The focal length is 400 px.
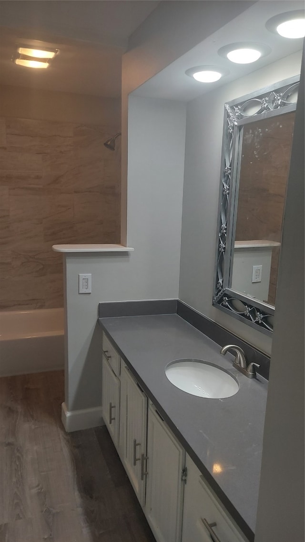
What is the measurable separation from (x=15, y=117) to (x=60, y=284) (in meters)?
1.61

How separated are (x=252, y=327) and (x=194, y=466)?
28.7 inches

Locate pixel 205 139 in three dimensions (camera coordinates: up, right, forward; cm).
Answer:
(74, 30, 226)

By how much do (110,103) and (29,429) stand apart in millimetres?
2953

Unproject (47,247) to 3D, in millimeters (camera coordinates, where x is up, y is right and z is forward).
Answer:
(227, -1031, 3932)

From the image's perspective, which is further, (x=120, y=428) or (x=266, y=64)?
(x=120, y=428)

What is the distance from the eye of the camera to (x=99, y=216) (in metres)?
4.04

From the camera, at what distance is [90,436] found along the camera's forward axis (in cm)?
260

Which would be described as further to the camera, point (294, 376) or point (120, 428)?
point (120, 428)

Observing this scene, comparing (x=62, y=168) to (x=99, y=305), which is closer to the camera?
(x=99, y=305)

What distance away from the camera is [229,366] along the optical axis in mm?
1848

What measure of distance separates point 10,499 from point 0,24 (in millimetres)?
2435

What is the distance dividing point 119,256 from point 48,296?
70.1 inches

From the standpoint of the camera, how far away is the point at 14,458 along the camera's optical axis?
7.70ft

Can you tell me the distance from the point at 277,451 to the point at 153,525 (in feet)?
4.21

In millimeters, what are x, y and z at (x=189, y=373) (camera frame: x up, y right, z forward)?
(-488, 178, 1904)

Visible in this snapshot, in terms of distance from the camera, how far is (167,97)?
93.2 inches

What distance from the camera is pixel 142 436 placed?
1.81m

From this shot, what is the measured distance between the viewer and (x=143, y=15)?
6.73 ft

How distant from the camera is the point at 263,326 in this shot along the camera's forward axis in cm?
176

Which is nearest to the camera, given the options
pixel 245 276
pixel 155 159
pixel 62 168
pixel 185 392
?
pixel 185 392

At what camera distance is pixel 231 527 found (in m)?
1.09

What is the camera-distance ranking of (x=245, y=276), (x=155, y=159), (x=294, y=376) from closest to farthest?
(x=294, y=376) → (x=245, y=276) → (x=155, y=159)
